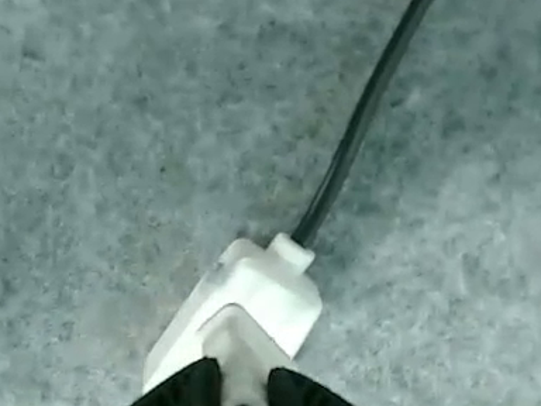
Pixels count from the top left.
How far into the scene is pixel (475, 272), counting from the camera? Answer: 18.9 centimeters.
Measure the straight-line distance from pixel (419, 285) to pixel (230, 162). Answer: 6.8 centimeters.
Say how far pixel (154, 169) is from pixel (475, 272). Answer: 9.9 centimeters.
please estimate depth for pixel (419, 285) Answer: 18.8 centimeters.
how far apart pixel (530, 37) and pixel (142, 193) Answer: 11.0 centimeters.
What's the depth of pixel (530, 37) in this frame? Answer: 16.9 centimeters.
What is the distance between the camera and pixel (154, 169)? Answer: 16.7 centimeters.
